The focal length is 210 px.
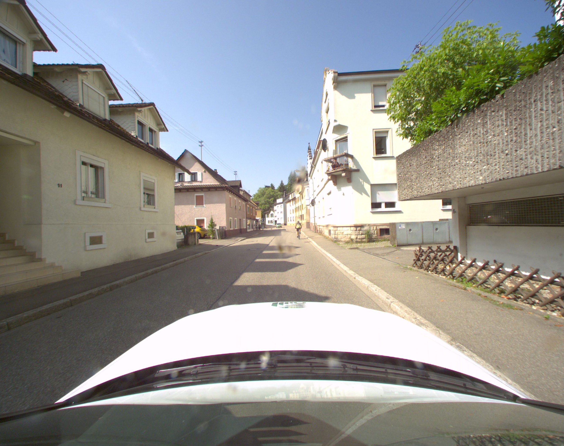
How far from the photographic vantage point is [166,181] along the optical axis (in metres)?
12.4

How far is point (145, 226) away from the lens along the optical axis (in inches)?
409

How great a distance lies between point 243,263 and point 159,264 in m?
3.54

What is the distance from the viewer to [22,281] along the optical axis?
17.6 feet

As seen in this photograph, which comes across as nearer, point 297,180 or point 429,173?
point 429,173

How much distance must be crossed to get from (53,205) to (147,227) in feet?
13.8

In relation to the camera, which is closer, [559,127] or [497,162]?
[559,127]

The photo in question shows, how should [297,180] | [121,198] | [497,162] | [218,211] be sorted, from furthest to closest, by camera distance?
[297,180] → [218,211] → [121,198] → [497,162]

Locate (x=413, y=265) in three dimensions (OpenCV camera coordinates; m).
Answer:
(3.72, 1.25, 6.14)

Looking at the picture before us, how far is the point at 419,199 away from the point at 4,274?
1110cm

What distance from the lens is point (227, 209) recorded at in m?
24.5

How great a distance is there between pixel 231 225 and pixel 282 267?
796 inches

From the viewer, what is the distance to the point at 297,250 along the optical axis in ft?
38.5

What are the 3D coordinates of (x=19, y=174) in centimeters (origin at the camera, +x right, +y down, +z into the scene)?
(-766, -132, 606)

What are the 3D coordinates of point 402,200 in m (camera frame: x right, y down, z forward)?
(3.45, -0.63, 6.22)

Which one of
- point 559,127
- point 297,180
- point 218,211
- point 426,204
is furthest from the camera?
point 297,180

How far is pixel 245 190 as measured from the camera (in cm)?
3788

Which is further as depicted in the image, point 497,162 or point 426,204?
point 426,204

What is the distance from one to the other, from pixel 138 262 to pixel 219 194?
1545 centimetres

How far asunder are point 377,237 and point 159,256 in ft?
42.0

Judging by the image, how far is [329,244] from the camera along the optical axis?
13.5 metres

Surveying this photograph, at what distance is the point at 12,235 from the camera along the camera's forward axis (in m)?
6.11

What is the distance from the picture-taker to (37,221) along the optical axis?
618 cm
